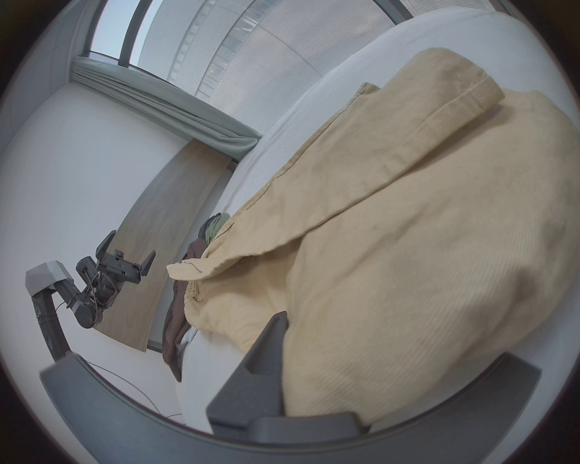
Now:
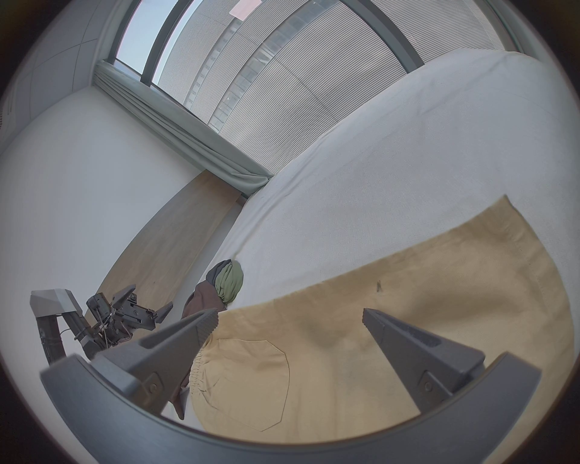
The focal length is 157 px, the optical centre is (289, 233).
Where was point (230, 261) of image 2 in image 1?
[219, 214]
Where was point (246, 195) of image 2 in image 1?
[237, 160]
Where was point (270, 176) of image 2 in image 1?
[259, 137]
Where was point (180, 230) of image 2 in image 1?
[172, 200]
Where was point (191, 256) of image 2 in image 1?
[186, 224]
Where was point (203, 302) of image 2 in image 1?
[194, 257]
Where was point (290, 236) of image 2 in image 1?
[272, 169]
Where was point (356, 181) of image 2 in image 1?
[335, 103]
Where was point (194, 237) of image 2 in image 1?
[187, 205]
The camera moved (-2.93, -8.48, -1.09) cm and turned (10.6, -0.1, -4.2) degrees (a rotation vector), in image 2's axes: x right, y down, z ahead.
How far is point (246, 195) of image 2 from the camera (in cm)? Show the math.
In image 1: (237, 160)
Lens distortion: small
Corrected for the turn = (237, 160) rotated by (-10.6, 0.1, 4.2) degrees = (245, 190)
Disparity in y = 190 - 195 = -5 px, too small to triangulate
Depth ≈ 134.9 cm
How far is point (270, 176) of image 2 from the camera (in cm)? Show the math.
In image 1: (259, 137)
Lens distortion: too large to triangulate
Depth ≈ 122.1 cm
